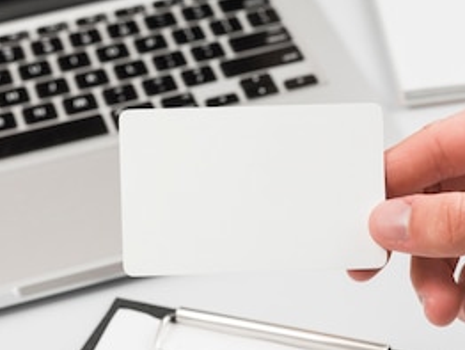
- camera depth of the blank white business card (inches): 23.6
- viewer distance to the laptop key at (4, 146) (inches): 28.5
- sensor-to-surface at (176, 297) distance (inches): 27.0
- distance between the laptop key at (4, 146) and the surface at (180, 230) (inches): 6.1
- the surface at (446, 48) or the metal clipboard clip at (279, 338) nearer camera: metal clipboard clip at (279, 338)
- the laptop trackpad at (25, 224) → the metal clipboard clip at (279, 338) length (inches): 4.9
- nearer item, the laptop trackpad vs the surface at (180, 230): surface at (180, 230)
